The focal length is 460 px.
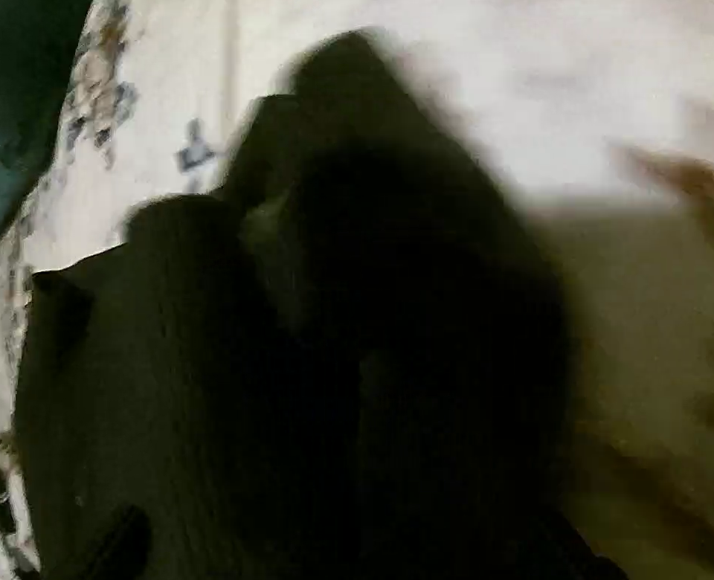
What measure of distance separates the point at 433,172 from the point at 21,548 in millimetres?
952

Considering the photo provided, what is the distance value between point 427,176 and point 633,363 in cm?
6.6

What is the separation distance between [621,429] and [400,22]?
0.132 m

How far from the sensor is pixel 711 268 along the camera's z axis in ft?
0.251

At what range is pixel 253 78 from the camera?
176 mm

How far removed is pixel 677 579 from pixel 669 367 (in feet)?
0.175

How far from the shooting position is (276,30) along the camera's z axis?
0.167 metres

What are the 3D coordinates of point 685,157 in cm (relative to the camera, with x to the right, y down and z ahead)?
(7.2, -3.3, 7.9)

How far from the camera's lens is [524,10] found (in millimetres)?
102

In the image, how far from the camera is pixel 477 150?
0.115 metres

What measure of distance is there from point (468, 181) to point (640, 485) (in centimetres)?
8.5

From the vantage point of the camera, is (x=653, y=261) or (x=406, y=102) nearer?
(x=653, y=261)

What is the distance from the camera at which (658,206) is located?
0.278ft

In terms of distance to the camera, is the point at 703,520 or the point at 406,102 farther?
the point at 406,102

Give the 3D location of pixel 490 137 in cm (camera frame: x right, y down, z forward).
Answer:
(3.5, -4.1, 11.3)

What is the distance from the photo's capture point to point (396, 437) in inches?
3.89

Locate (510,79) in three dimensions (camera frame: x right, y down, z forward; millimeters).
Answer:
(40, -57, 108)

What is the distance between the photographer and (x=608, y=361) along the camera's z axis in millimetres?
93

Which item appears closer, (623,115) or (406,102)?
(623,115)

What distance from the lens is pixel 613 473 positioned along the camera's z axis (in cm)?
9.0

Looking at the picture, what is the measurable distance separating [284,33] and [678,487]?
19.9 cm
